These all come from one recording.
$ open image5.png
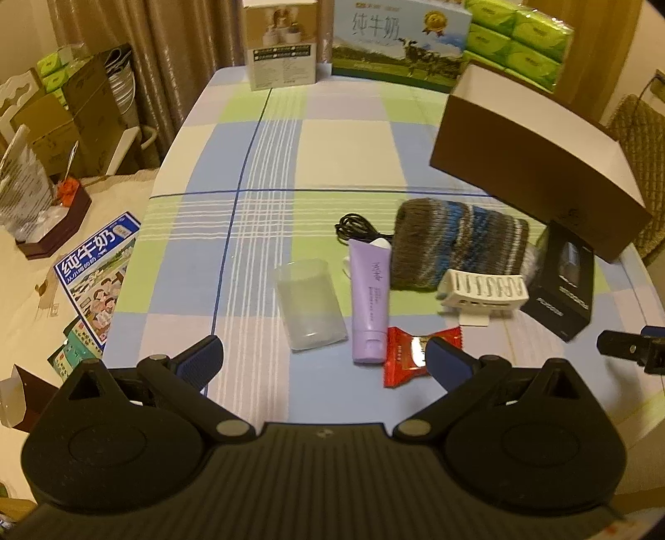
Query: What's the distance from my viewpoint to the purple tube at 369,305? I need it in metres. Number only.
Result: 0.257
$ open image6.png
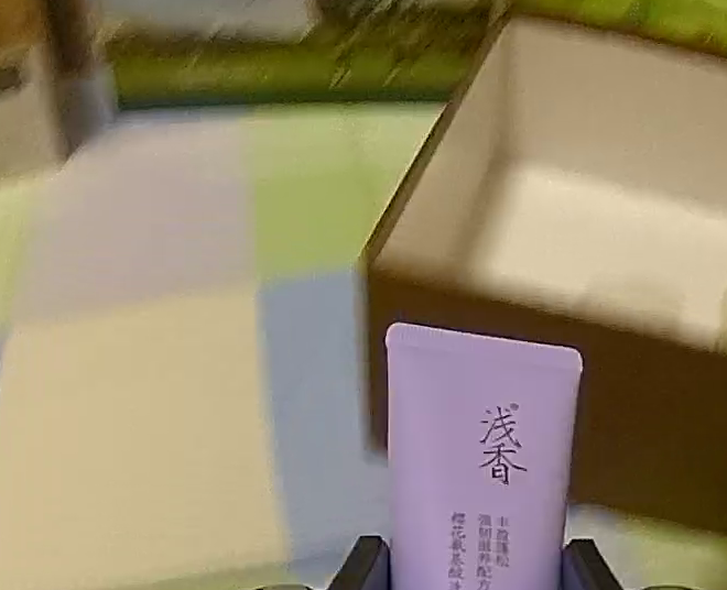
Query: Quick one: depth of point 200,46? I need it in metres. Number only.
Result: 0.546
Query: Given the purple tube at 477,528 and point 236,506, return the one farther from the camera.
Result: point 236,506
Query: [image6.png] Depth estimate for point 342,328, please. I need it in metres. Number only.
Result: 0.433
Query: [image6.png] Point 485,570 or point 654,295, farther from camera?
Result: point 654,295
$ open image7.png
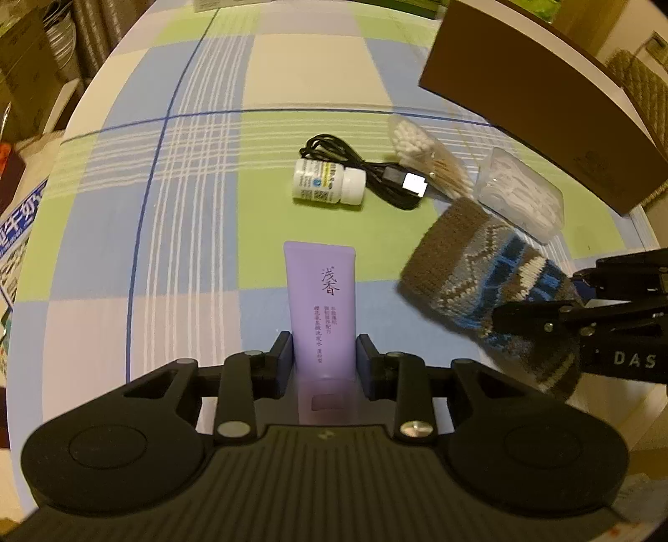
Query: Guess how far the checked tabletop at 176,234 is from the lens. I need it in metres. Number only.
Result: 0.194
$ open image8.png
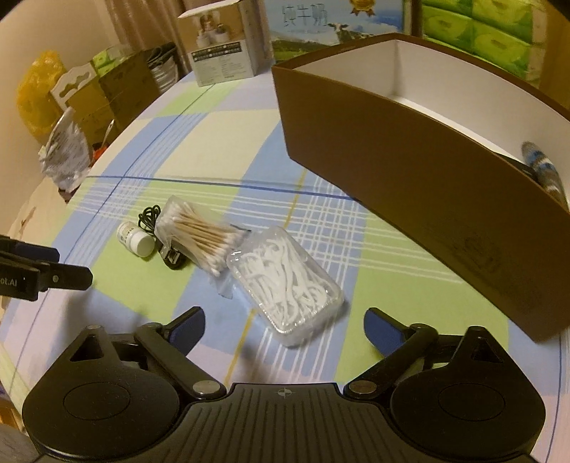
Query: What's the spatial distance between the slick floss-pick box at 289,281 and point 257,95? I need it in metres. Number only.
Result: 0.384
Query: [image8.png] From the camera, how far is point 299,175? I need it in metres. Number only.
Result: 0.293
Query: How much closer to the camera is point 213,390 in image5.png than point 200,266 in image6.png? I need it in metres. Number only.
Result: 0.230
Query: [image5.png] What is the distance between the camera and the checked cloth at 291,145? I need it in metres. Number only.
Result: 0.431
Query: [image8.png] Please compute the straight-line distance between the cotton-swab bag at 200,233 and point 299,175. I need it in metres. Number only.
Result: 0.131
